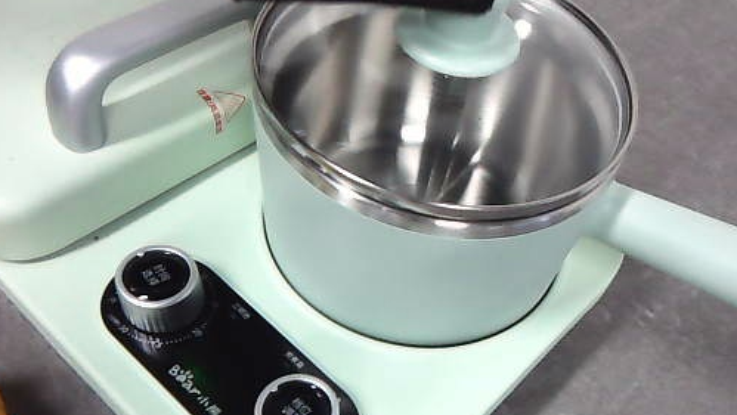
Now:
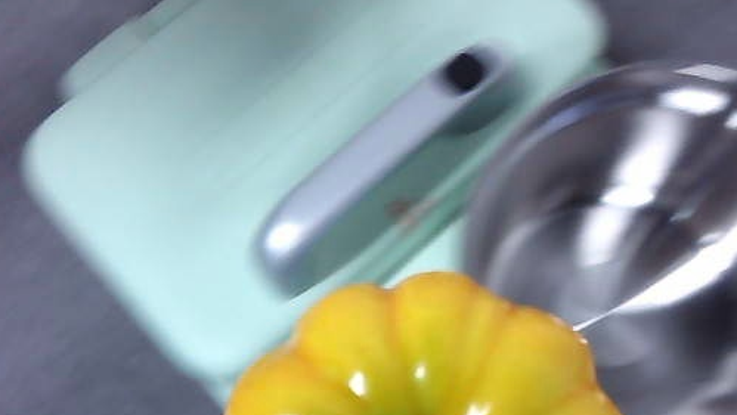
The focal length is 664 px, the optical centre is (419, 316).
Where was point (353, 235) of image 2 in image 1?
[158, 106]
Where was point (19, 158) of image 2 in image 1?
out of view
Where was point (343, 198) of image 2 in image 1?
[145, 42]
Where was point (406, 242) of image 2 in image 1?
[216, 140]
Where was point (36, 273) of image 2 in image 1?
out of view
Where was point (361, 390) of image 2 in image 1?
out of view
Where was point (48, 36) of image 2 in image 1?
out of view
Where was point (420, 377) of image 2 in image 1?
out of view
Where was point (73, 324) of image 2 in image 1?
out of view
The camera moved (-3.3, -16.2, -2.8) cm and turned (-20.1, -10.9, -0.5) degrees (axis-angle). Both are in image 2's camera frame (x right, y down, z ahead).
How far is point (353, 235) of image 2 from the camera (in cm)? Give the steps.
In image 1: (158, 106)
Lens distortion: small
Corrected for the turn = (158, 106) rotated by (20.1, 10.9, 0.5) degrees = (264, -175)
Parallax in y = -175 - 235 = -410 px
Pixels from centre = -175 - 316 = -491 px
Depth = (focal length · move down - pixels from centre · move ahead) / parallax = (664 · (-16.2) - (-491) · (-2.8)) / (-410) = (-10756.8 - 1374.8) / (-410) = -12131.6 / (-410) = 29.6 cm
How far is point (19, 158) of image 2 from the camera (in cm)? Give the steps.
In image 1: out of view, so can't triangulate
Depth ≈ 41.4 cm
